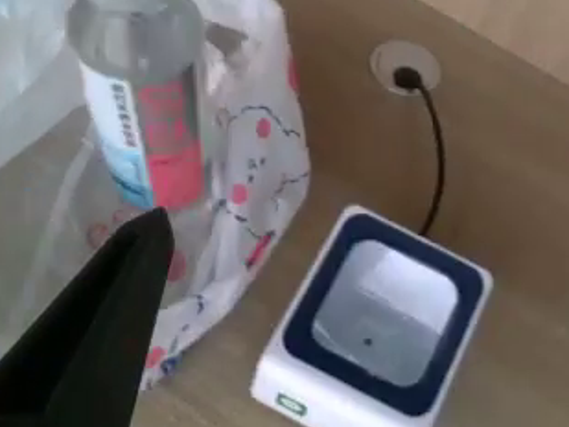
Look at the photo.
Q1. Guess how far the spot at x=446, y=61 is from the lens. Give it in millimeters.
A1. I'd estimate 513 mm.

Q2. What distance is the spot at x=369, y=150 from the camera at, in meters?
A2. It's about 0.454 m away.

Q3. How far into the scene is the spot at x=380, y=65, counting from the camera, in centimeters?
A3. I'd say 50.4 cm.

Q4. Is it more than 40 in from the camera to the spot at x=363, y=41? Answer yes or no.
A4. no

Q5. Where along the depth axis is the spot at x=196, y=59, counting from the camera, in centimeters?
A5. It's roughly 27.5 cm from the lens.

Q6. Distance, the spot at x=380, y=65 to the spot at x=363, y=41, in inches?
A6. I get 1.2 in.

